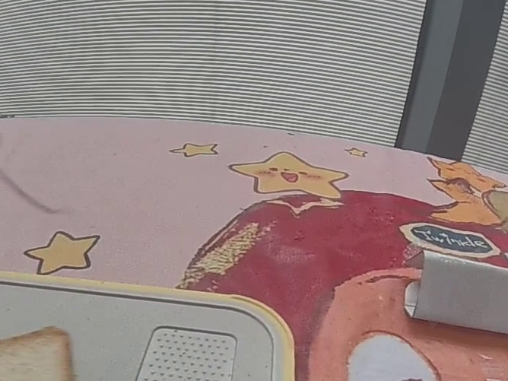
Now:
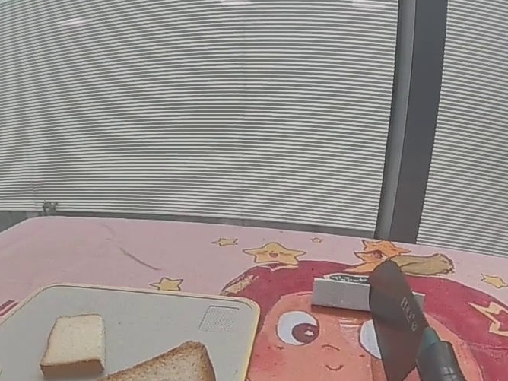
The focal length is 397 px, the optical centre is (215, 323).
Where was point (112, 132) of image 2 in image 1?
[39, 10]
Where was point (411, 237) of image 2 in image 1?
[455, 159]
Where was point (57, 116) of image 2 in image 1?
out of view
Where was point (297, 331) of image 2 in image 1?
out of view
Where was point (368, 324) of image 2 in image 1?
out of view
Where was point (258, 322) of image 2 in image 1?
out of view
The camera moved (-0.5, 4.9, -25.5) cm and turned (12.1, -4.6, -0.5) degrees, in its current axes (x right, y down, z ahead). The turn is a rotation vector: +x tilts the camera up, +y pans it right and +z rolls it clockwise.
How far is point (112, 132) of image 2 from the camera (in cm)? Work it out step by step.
Match in image 1: (39, 10)
Lens distortion: too large to triangulate
Depth by eye ≈ 103.7 cm
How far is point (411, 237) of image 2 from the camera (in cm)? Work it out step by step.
Match in image 1: (455, 159)
Lens distortion: too large to triangulate
Depth by eye ≈ 81.0 cm
